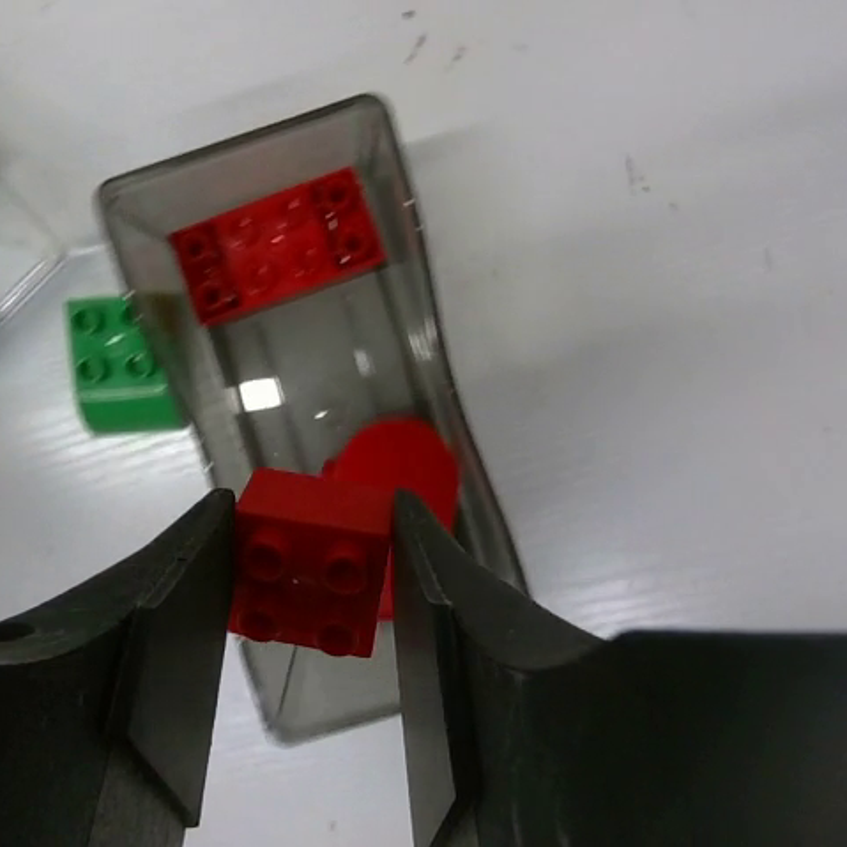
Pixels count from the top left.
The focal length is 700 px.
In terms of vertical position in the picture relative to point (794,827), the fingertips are further up.
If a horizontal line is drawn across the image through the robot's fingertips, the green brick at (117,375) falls above it.
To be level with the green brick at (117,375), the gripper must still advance 7.7cm.
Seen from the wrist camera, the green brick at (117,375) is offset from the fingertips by 6.8cm to the left.
